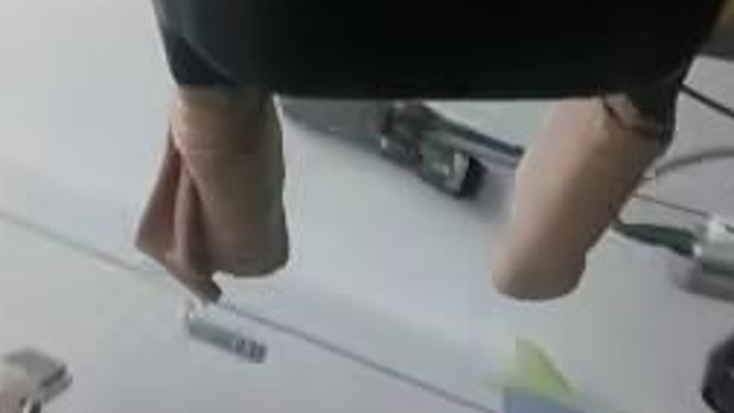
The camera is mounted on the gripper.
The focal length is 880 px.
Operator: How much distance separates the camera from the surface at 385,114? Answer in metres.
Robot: About 1.375 metres from the camera.
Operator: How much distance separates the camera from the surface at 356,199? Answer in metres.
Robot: About 1.424 metres from the camera.
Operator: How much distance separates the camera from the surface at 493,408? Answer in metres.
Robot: About 1.211 metres from the camera.
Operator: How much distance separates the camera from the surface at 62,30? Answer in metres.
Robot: About 1.421 metres from the camera.
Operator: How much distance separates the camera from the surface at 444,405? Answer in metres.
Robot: About 1.202 metres from the camera.
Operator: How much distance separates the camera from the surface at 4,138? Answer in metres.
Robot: About 1.439 metres from the camera.
